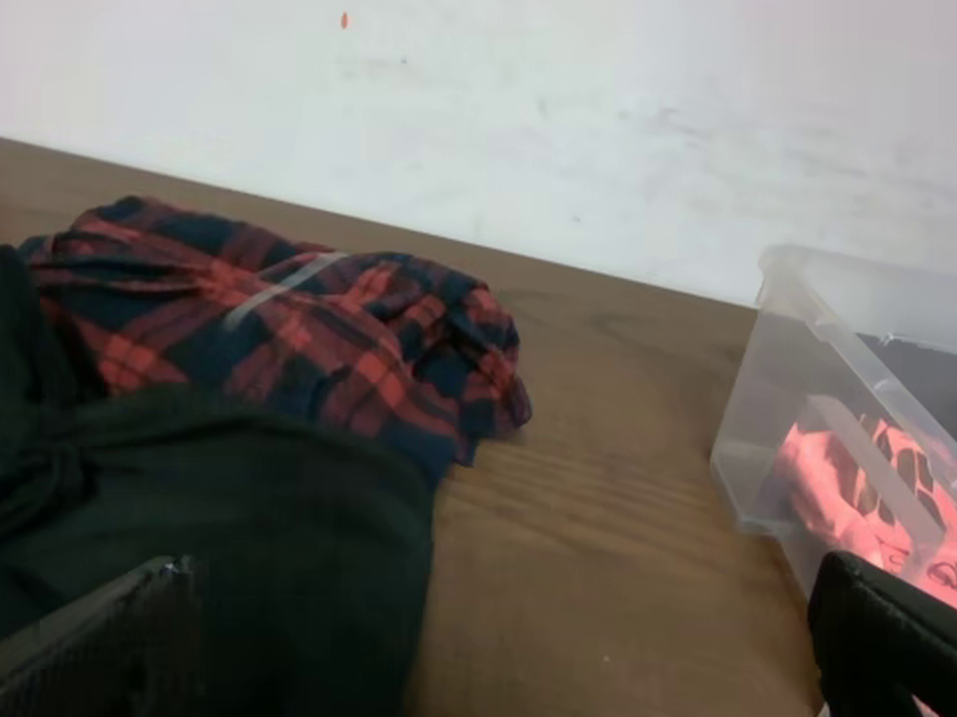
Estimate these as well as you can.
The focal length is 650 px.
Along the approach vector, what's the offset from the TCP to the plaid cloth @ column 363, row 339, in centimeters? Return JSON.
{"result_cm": 21.8}
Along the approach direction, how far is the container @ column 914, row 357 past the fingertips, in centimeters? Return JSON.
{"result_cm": 27.4}
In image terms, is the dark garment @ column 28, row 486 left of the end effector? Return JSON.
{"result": true}
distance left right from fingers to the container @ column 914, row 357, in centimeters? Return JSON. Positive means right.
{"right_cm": 25.2}
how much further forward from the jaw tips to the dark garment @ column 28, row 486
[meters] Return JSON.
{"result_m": 0.099}
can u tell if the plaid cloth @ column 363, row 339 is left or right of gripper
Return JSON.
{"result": "left"}
